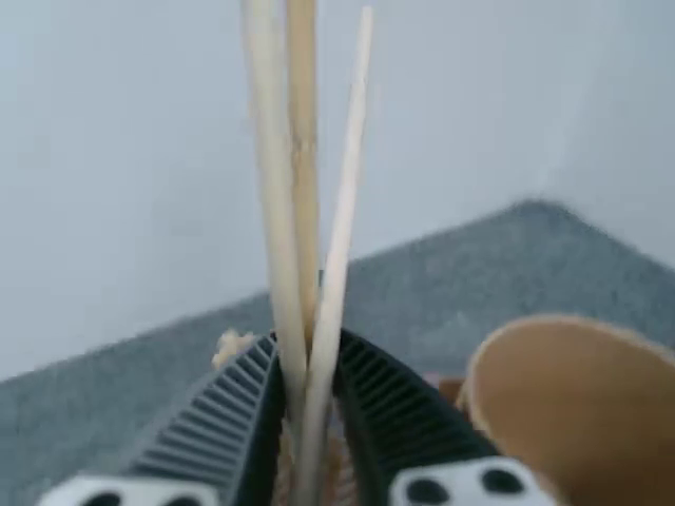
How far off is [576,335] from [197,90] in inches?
10.55

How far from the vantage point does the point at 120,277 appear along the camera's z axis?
358 mm

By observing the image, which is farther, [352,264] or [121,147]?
[352,264]

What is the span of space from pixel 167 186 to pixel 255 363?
0.262 meters

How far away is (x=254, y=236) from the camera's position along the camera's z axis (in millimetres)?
407

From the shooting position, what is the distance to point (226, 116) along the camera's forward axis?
0.336 meters

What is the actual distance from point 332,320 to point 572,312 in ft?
1.351

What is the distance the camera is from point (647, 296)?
490 millimetres

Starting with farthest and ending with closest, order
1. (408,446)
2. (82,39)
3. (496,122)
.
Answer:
(496,122) → (82,39) → (408,446)

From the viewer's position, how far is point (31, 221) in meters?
0.302

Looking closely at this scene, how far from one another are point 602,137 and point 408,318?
344mm

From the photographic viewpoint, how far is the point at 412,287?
47.5 cm

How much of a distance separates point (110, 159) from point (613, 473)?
314 millimetres

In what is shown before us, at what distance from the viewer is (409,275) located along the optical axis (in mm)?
489

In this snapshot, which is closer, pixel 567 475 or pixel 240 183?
pixel 567 475

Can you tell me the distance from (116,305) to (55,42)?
0.190m

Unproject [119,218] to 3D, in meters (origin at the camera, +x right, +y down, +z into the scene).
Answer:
(-0.150, -0.024, 0.333)

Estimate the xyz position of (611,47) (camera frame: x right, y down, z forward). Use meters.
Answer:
(0.305, -0.228, 0.528)

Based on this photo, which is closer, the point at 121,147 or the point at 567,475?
the point at 567,475

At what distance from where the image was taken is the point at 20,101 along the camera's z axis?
0.265 m

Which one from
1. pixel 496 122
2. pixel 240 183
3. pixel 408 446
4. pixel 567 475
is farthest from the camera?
pixel 496 122

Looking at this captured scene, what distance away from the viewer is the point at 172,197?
346mm

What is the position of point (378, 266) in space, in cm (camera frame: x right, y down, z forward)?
(4.5, 1.3, 49.9)
